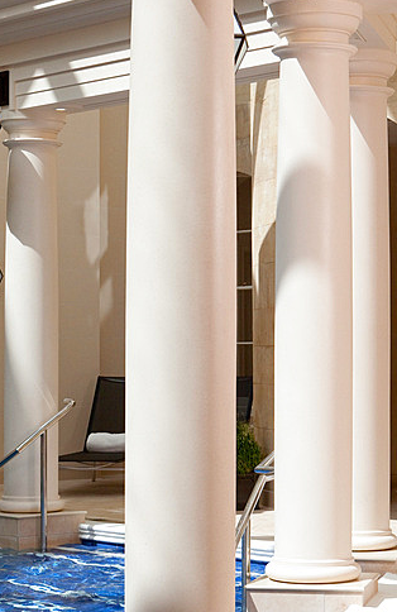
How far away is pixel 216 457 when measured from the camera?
205 inches

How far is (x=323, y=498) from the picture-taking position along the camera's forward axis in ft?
24.4

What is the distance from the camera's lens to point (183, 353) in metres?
5.13

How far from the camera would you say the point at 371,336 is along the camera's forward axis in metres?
8.99

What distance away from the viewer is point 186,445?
5140 millimetres

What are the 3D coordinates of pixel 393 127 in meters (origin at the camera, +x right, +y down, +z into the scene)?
(2.19, -2.01, 15.33)

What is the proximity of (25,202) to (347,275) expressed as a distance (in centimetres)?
472

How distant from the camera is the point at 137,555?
5.20 metres

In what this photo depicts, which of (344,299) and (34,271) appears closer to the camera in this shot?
(344,299)

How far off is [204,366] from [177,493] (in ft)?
1.60

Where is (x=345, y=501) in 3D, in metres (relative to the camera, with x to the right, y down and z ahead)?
(0.81, 1.08, 7.57)

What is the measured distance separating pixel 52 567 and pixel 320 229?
13.8 ft

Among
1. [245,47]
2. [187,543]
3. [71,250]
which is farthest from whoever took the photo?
[71,250]

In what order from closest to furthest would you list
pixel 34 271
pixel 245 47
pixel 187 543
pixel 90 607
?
pixel 187 543
pixel 245 47
pixel 90 607
pixel 34 271

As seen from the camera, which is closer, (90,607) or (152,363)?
(152,363)

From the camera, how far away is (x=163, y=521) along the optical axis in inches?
203

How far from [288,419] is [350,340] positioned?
568 mm

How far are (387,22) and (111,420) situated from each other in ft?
24.2

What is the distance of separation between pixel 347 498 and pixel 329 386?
25.6 inches

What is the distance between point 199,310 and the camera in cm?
514

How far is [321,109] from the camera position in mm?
7512

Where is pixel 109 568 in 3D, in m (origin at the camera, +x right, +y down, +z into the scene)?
(-0.67, 1.98, 10.42)
